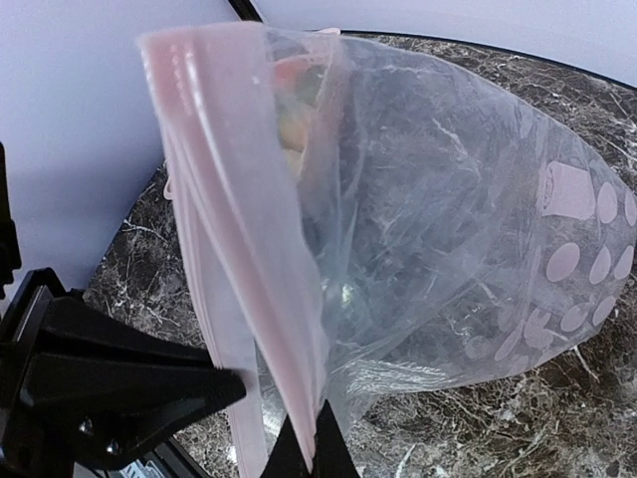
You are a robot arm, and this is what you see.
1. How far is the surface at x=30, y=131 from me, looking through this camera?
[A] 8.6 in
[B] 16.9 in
[B]
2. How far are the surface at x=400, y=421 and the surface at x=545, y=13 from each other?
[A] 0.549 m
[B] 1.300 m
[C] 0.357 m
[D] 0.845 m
[A]
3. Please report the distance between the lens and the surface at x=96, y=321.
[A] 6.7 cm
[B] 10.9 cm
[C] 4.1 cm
[B]
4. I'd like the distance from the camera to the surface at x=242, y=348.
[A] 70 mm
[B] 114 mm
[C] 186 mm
[B]
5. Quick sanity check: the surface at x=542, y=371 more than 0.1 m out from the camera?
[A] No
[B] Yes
[B]
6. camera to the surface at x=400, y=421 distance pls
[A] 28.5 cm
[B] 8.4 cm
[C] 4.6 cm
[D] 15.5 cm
[A]
